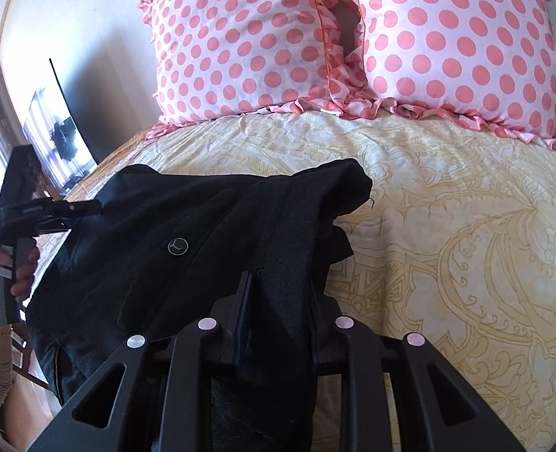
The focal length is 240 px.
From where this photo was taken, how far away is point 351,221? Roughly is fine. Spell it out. Sixteen centimetres.
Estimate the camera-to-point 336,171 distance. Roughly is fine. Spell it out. Thirteen centimetres.
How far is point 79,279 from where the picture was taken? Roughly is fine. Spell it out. Fifteen centimetres.
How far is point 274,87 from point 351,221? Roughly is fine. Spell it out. Twenty-eight centimetres.
